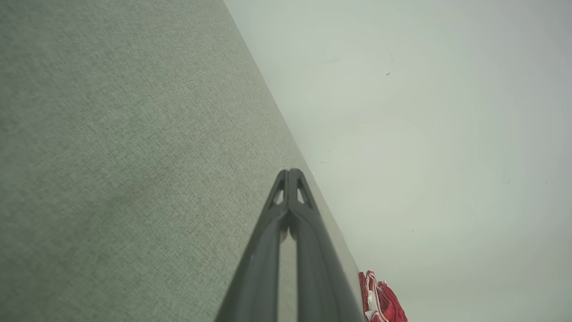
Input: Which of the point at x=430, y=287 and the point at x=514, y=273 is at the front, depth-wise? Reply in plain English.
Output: The point at x=430, y=287 and the point at x=514, y=273 differ in depth, and the closer of them is the point at x=514, y=273.
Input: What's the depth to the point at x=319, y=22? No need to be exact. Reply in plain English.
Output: The point at x=319, y=22 is at a depth of 50 centimeters.
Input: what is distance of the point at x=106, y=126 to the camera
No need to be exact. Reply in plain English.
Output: The point at x=106, y=126 sits 14 centimeters from the camera.
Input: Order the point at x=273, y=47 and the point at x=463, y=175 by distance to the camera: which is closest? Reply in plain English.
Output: Of the two, the point at x=273, y=47 and the point at x=463, y=175, the one nearest the camera is the point at x=273, y=47.
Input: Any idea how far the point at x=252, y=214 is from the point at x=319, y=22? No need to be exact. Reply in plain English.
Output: The distance separating the point at x=252, y=214 and the point at x=319, y=22 is roughly 49 centimeters.
